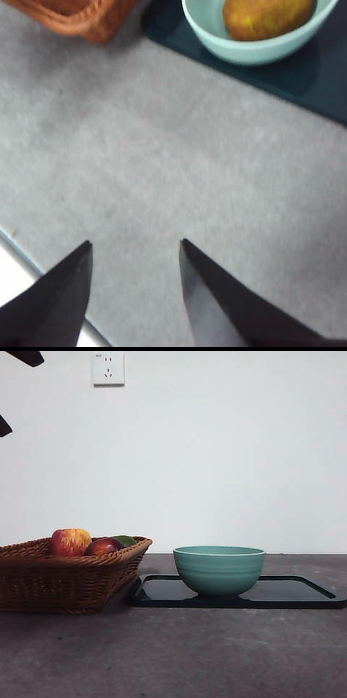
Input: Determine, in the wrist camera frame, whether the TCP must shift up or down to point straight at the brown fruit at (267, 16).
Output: Up.
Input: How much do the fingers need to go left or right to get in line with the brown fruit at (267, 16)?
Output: Right by 0.107 metres.
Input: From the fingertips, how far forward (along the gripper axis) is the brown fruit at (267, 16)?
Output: Approx. 0.187 metres.
